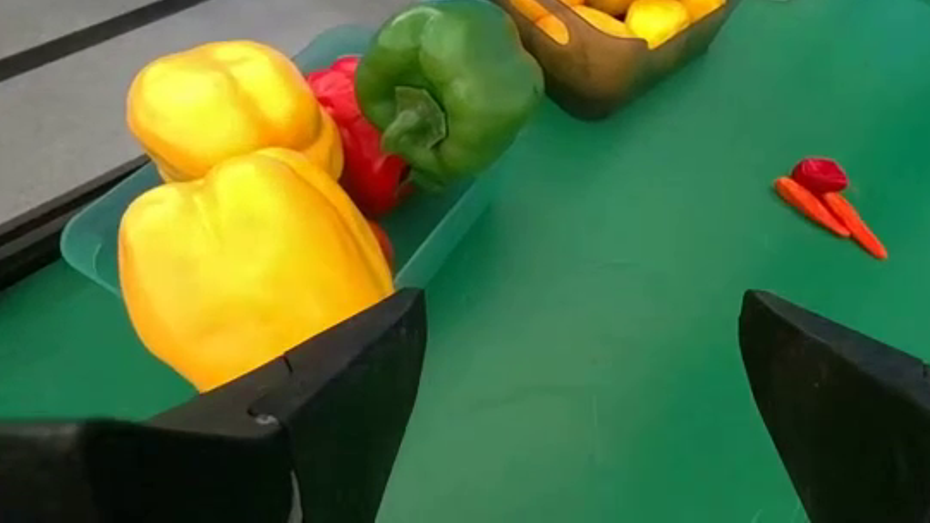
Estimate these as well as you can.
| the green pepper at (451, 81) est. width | 73 mm |
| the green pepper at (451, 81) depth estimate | 223 mm |
